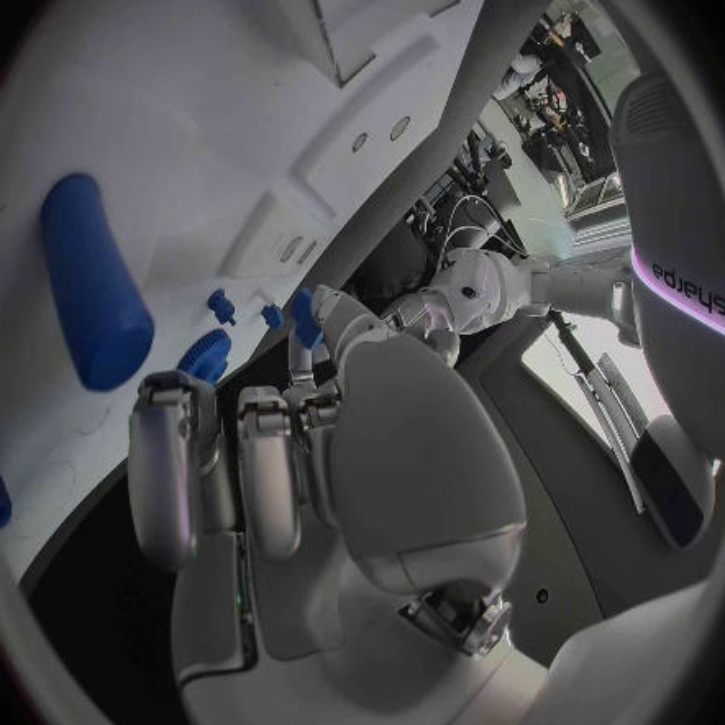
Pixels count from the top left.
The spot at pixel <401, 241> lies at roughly 1266 millimetres from the camera.
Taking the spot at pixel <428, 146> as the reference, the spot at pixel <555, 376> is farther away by 1317 millimetres.
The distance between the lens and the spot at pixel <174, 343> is 113 millimetres.
